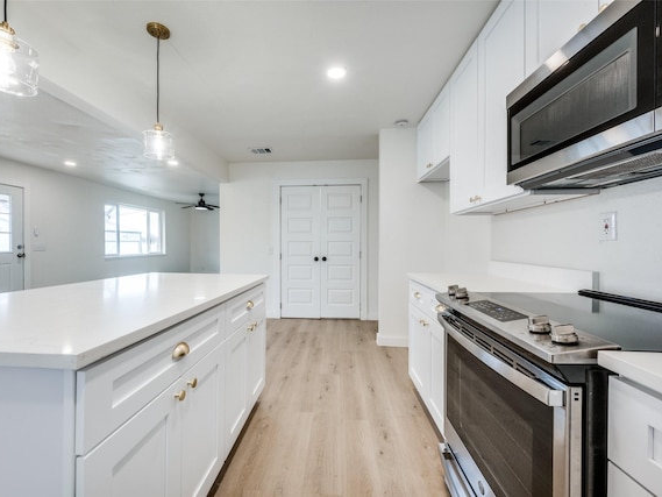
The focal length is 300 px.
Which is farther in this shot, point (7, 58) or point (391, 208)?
point (391, 208)

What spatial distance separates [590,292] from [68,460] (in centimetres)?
188

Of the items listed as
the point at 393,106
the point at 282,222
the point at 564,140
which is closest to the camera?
the point at 564,140

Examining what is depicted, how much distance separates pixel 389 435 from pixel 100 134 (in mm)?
3892

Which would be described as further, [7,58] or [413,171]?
[413,171]

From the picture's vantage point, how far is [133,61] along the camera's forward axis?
208cm

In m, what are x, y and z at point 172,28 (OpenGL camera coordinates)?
(-0.96, 1.33, -1.79)

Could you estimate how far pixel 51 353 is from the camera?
0.59 m

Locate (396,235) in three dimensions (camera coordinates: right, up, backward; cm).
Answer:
(73, 15, -347)

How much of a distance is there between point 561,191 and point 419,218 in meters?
2.07

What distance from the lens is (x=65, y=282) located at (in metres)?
4.97

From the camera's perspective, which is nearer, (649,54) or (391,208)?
(649,54)

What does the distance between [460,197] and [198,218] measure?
28.1ft

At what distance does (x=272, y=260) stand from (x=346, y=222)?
130cm

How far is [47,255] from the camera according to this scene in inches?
186

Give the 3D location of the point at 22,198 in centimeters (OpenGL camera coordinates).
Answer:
(-467, 76, -438)

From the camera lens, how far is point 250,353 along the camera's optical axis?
1803mm

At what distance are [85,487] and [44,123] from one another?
146 inches

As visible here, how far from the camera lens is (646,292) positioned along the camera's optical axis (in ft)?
3.93

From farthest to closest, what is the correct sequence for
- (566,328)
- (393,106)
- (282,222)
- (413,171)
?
(282,222) → (413,171) → (393,106) → (566,328)

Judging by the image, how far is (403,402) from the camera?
2229 millimetres

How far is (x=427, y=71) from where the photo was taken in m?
2.32

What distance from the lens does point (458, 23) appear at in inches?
71.6
